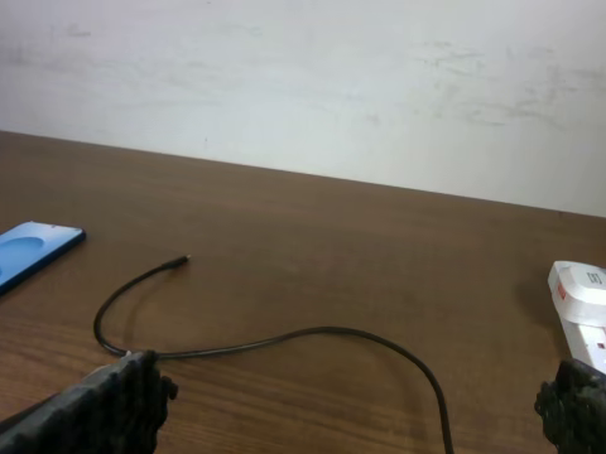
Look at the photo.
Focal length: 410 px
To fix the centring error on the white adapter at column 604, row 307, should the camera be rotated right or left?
right

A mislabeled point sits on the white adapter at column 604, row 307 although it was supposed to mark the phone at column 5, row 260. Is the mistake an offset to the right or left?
right

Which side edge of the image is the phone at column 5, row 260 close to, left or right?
left

